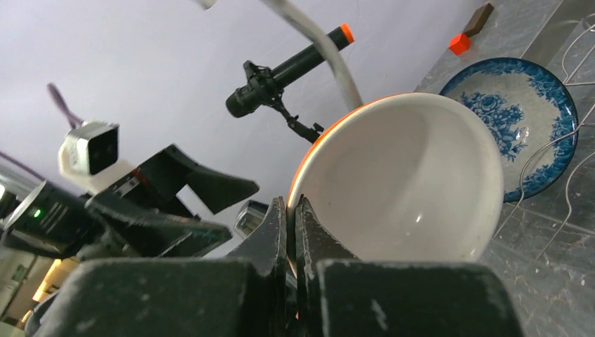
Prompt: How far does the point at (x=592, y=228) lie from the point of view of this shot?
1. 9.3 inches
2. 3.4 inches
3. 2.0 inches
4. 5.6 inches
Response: 1.

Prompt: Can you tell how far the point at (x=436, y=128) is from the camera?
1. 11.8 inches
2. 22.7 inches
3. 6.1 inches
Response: 3.

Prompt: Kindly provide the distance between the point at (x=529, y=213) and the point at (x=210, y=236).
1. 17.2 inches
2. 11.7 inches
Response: 2.

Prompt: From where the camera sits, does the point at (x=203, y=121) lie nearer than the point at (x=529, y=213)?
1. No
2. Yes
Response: 1.

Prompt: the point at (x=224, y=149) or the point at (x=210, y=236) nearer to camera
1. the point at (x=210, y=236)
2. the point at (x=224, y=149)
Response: 1.

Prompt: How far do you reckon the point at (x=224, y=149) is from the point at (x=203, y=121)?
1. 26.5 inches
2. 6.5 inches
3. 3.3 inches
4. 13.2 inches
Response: 3.

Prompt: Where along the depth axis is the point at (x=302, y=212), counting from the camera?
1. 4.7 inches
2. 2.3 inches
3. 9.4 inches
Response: 1.

